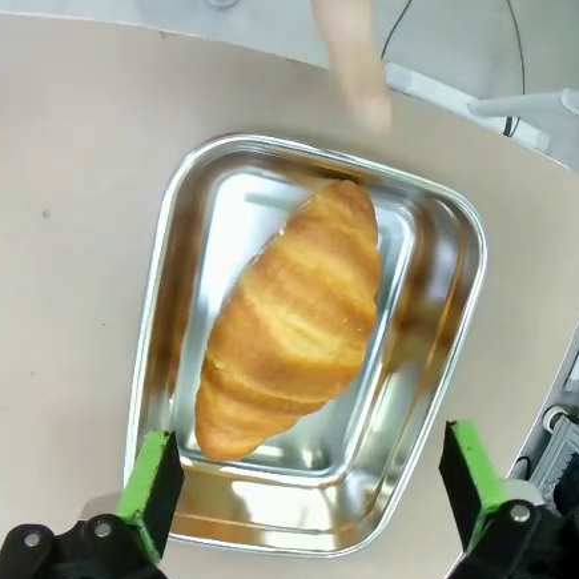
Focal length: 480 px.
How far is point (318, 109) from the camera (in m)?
0.21
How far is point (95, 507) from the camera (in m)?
0.10
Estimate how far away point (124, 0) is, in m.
0.90
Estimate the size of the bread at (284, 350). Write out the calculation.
Actual span: about 13.5 cm
Endpoints: (226, 460), (368, 193)
Span in the image = sqrt((368 - 226)^2 + (460 - 193)^2) = 302 px
